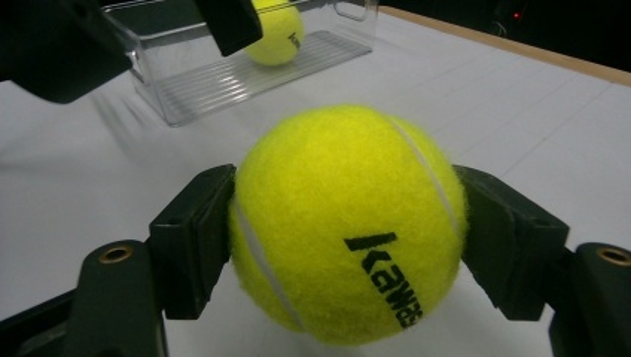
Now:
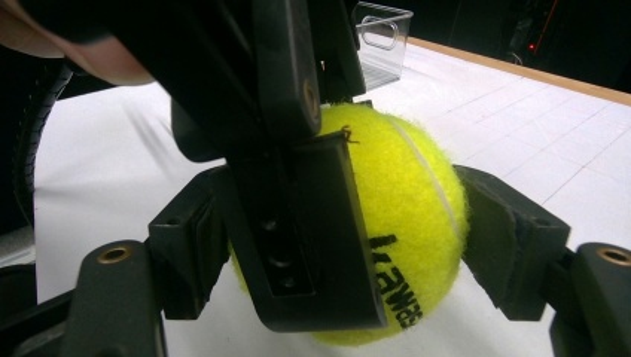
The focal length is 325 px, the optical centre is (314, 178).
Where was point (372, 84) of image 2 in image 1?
[344, 57]
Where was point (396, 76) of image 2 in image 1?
[368, 49]
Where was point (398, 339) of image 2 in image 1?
hidden
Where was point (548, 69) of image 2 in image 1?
[529, 42]
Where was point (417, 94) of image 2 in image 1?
[389, 65]
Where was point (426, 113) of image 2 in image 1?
[396, 86]
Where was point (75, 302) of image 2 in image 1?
on the gripper
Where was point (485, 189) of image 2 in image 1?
on the gripper
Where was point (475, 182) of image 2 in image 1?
on the gripper
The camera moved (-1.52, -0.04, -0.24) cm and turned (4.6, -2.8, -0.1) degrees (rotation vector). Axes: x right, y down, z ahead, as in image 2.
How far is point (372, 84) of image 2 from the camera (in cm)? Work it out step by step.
In image 1: (344, 57)
Lens distortion: small
Corrected for the turn = (344, 57) rotated by (-4.6, 2.8, 0.1) degrees = (359, 85)
Parallax in x = 359 - 372 = -13 px
Pixels from centre = 359 - 314 = 45 px
Depth = (focal length · move right - pixels from centre · move ahead) / parallax = (325 · (-1.52) - 45 · (-0.24)) / (-13) = (-494 - (-10.8)) / (-13) = -483.2 / (-13) = 37.2 cm
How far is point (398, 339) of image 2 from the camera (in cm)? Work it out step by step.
In image 1: hidden, so can't triangulate
Depth ≈ 14.5 cm
